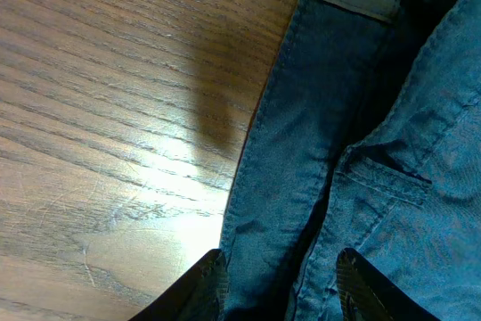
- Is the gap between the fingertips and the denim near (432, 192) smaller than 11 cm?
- yes
